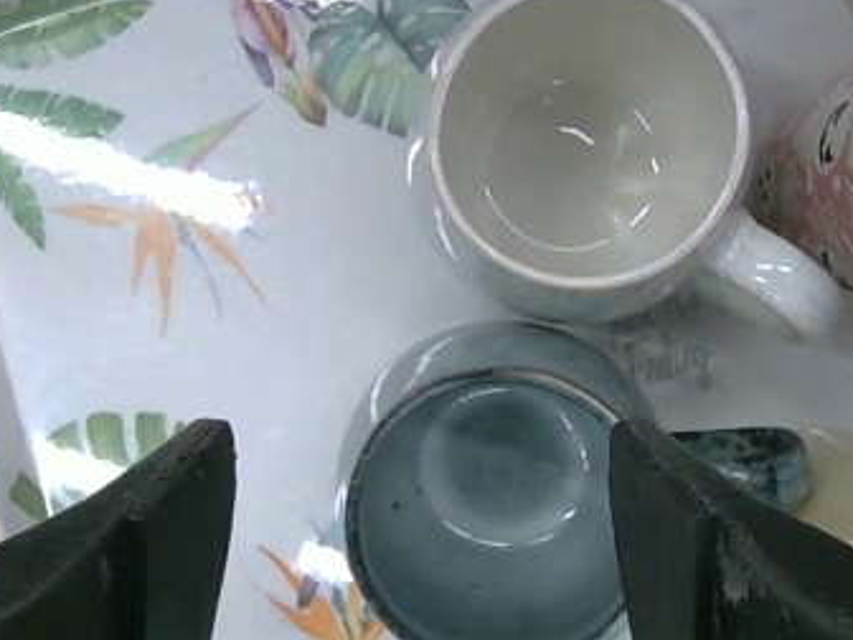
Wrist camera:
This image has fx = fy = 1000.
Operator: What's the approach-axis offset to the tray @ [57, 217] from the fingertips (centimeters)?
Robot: Roughly 16.6 centimeters
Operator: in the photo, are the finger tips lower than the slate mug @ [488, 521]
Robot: No
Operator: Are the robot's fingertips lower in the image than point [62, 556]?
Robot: No
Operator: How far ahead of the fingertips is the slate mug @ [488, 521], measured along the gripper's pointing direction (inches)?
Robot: Roughly 3.0 inches
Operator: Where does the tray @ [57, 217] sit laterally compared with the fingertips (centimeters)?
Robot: 12.8 centimeters to the left
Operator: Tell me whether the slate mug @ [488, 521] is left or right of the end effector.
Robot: Right
